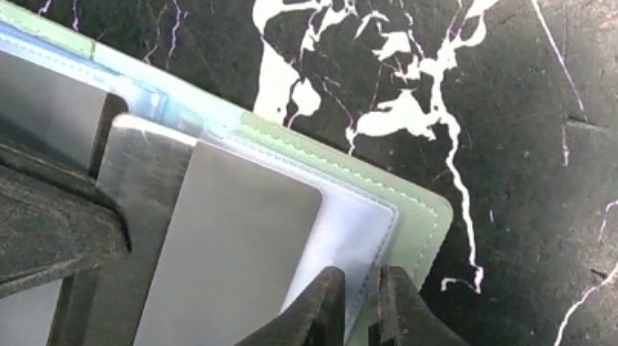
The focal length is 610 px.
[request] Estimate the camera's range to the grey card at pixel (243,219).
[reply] Depth: 154 millimeters.
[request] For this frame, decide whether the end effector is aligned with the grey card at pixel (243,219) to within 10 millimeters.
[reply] No
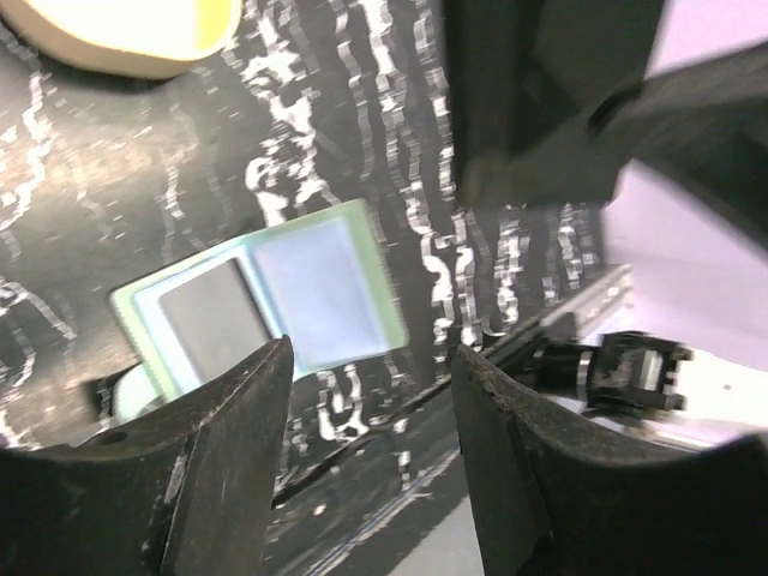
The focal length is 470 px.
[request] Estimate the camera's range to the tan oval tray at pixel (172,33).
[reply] Depth: 255 millimeters.
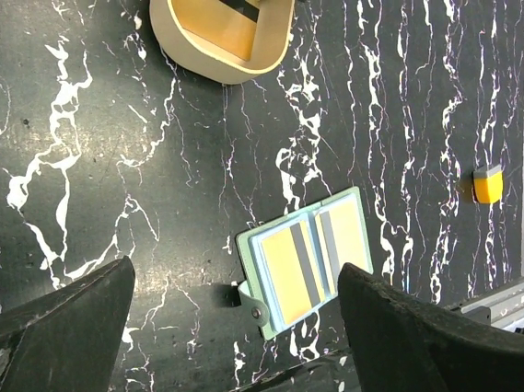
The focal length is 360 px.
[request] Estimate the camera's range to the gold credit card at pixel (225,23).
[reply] Depth: 292 millimeters.
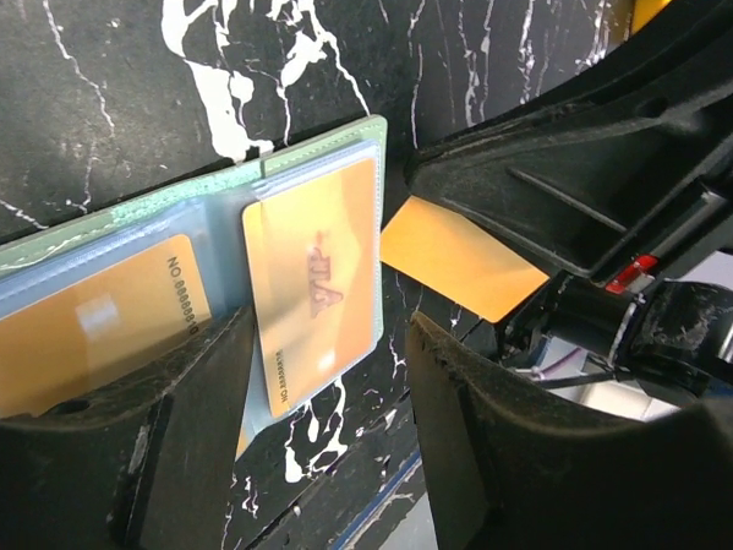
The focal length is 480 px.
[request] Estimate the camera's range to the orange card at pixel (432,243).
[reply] Depth: 203 millimeters.
